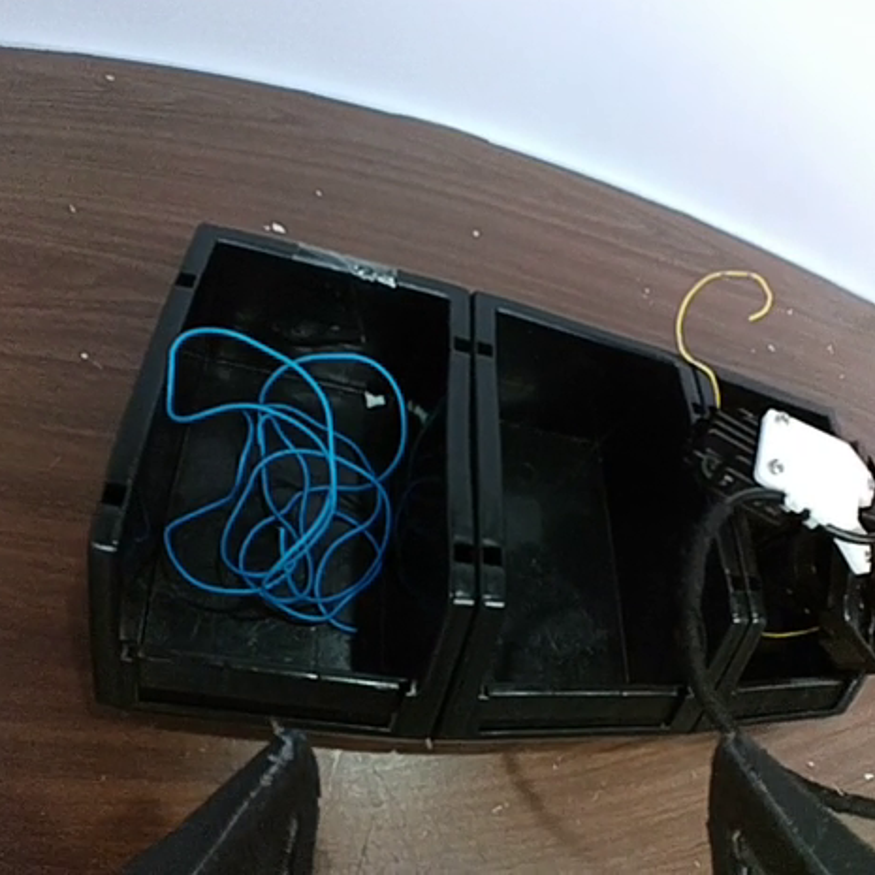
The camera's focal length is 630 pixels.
does the gripper need to shift right to line up with the black plastic divided bin at pixel (155,612)
Answer yes or no.
no
Need the left-right offset of the black three-part bin at pixel (497,603) wrt the fingertips. Roughly is fine.
left by 5 mm
Is the black plastic divided bin at pixel (155,612) still farther away than 200 mm along the line the tool tip is pointing? Answer yes or no.
no
Along the direction of approach, how far does the black three-part bin at pixel (497,603) lie ahead of the tips? Roughly is fine.
99 mm
